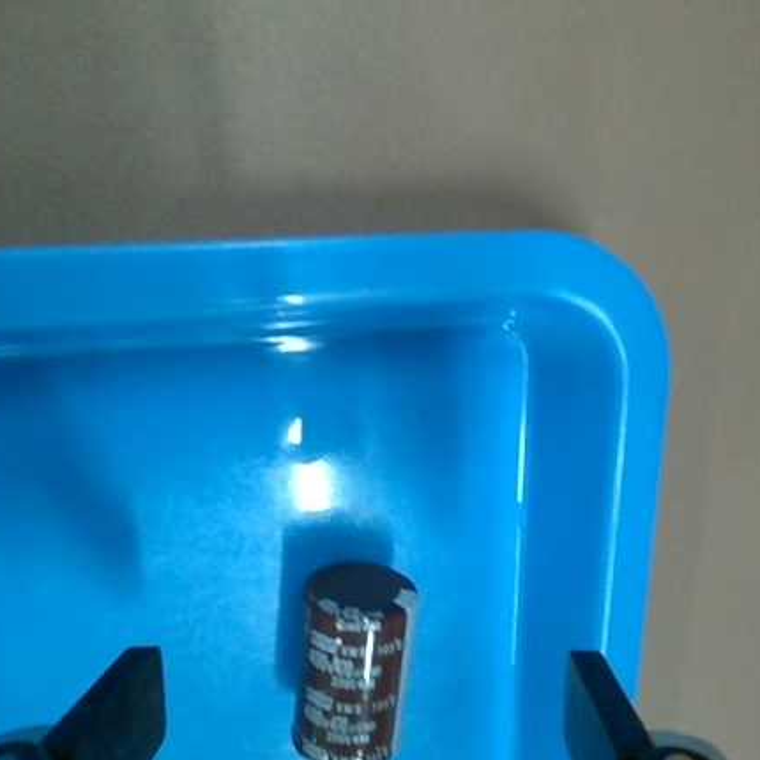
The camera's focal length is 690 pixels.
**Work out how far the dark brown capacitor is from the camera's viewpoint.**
About 6.5 inches.

